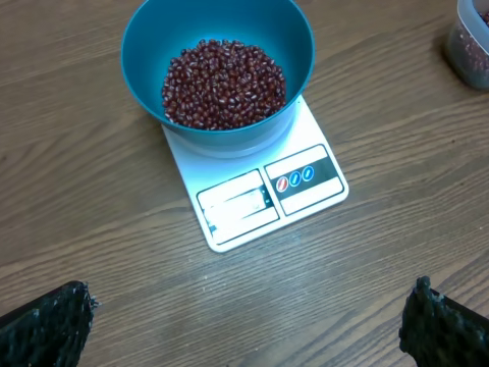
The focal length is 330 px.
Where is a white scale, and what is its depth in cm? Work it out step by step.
Pixel: (259, 190)
Edge pixels: (188, 192), (324, 137)
Span in the image = √((324 - 188)² + (192 - 137)²) = 147 px
Real span ≈ 15.0 cm
Depth = focal length × real span / span in the image = 330 × 15.0 / 147 = 33.7 cm
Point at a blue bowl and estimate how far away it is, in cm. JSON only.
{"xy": [171, 23], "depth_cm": 32.5}
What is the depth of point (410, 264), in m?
0.327
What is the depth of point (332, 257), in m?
0.328
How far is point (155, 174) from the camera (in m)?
0.353
